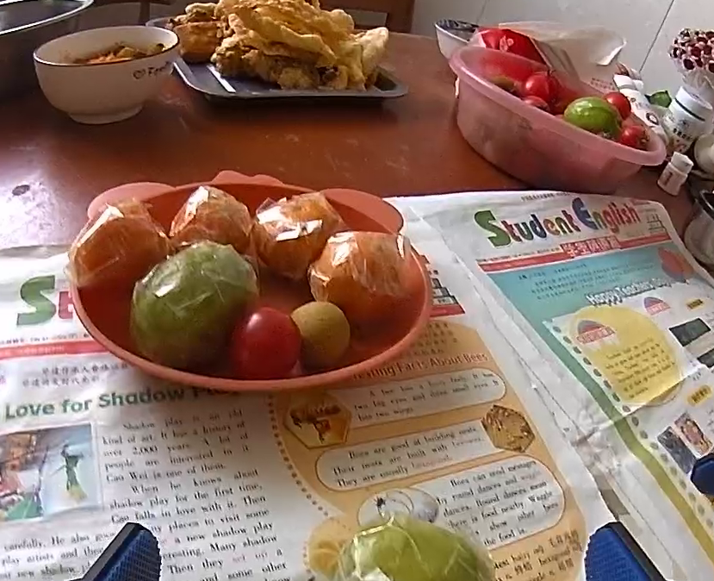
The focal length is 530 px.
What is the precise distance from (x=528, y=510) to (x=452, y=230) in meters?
0.187

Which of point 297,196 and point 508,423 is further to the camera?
point 297,196

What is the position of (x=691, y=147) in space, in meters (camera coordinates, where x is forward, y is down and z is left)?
(0.583, -0.207, -0.430)

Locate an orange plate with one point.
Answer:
(108, 324)

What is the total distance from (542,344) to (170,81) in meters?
0.392

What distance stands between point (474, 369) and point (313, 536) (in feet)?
0.378

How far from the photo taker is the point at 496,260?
0.321m

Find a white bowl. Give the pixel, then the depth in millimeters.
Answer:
(104, 74), 318 millimeters

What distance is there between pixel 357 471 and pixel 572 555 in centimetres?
9.4

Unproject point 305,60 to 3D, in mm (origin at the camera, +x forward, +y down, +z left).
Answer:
(459, -214, 47)

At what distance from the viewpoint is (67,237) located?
0.258 m

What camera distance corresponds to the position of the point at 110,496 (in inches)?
6.24

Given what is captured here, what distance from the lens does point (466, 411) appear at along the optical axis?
22.3 centimetres

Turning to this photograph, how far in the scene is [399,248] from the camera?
0.237 metres

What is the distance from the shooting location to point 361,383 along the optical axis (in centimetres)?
22.4

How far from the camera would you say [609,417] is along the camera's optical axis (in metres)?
0.243

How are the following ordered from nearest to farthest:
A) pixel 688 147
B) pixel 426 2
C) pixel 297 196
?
pixel 297 196, pixel 688 147, pixel 426 2

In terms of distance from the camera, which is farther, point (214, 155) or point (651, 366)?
point (214, 155)

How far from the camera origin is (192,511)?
16.4 centimetres
